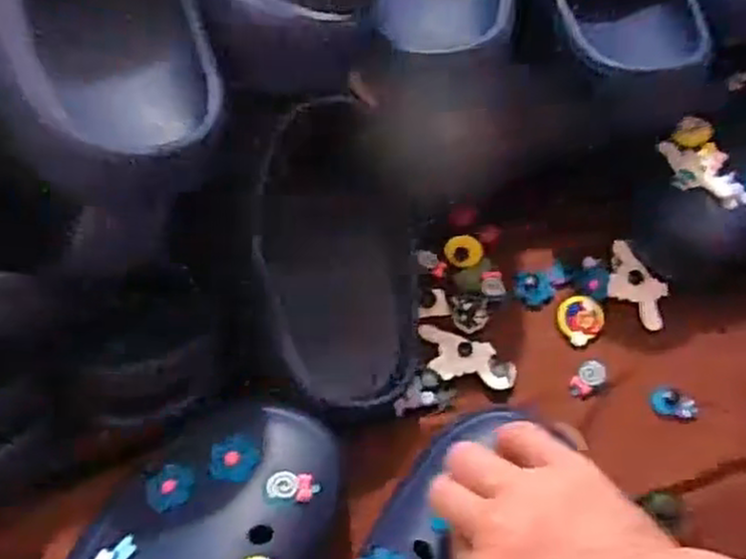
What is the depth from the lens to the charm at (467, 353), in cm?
47.5
